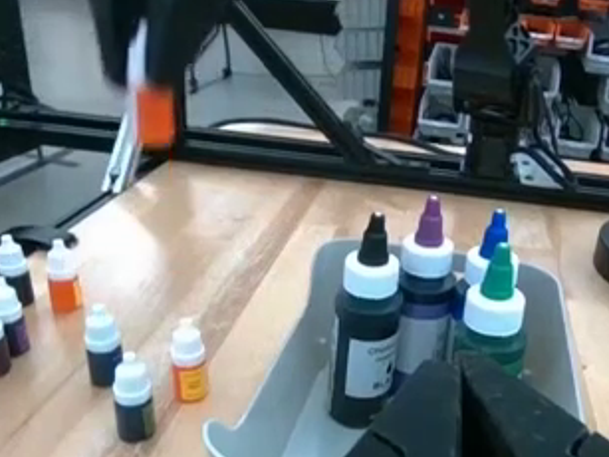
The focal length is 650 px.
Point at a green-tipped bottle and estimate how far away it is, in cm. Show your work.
Location: (494, 338)
Edge pixels: (467, 301), (524, 311)
Size in pixels = sqrt((524 - 467)**2 + (311 - 301)**2) = 58 px
Physical size ~ 2.6 cm
Distance = focal length * physical size / size in pixels = 650 * 2.6 / 58 = 29.1 cm
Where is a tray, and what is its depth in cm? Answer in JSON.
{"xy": [282, 448], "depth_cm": 32.7}
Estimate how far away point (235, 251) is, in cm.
53.7
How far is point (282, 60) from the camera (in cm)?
66.8
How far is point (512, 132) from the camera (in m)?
0.682
